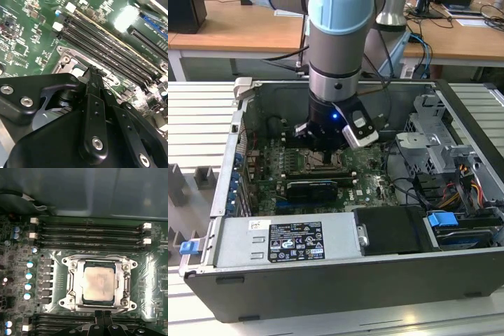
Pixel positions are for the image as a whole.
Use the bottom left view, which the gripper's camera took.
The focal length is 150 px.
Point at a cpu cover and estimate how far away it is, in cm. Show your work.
Location: (128, 281)
Edge pixels: (67, 282), (130, 284)
Size in pixels = sqrt((130 - 67)^2 + (284 - 282)^2) = 63 px
Actual size ≈ 8.2 cm
Depth = focal length * actual size / size in pixels = 150 * 8.2 / 63 = 19.5 cm
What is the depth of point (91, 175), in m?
0.125
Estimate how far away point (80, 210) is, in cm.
19.9
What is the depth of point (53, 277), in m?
0.200
